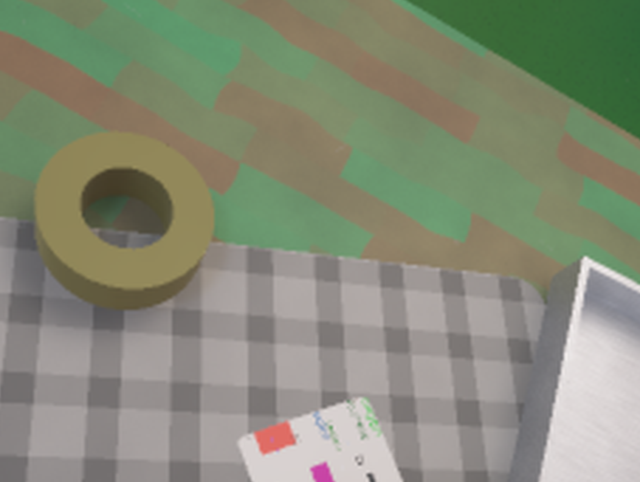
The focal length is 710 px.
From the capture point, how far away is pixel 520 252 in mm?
326

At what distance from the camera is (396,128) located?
0.33 metres

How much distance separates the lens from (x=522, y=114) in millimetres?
367

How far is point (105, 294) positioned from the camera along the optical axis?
0.775ft
